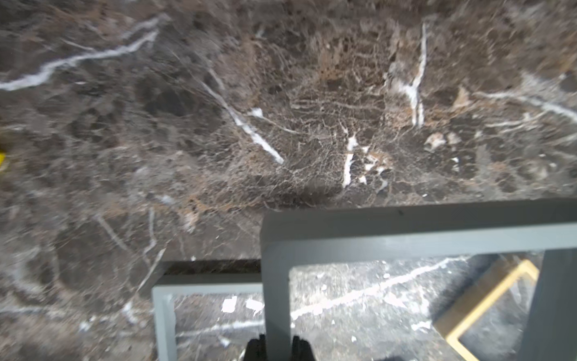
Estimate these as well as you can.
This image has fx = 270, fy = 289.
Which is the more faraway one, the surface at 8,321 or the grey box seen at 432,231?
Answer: The surface at 8,321.
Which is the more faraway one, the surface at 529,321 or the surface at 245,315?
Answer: The surface at 245,315.
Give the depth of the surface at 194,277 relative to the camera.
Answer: 223 mm.
